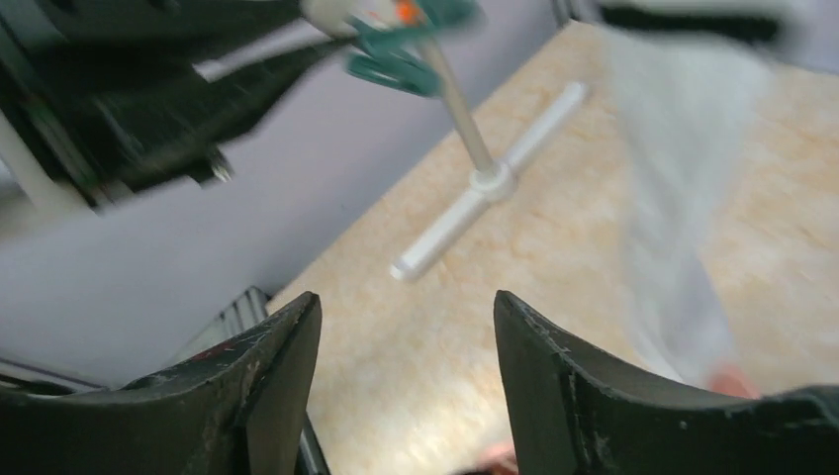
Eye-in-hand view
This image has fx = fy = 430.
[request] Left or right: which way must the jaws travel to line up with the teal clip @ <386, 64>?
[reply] Left.
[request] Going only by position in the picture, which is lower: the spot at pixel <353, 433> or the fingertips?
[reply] The spot at pixel <353, 433>.
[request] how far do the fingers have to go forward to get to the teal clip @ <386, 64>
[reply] Approx. 12.3 cm.
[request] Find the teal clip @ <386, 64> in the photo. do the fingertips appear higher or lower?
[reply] Lower.
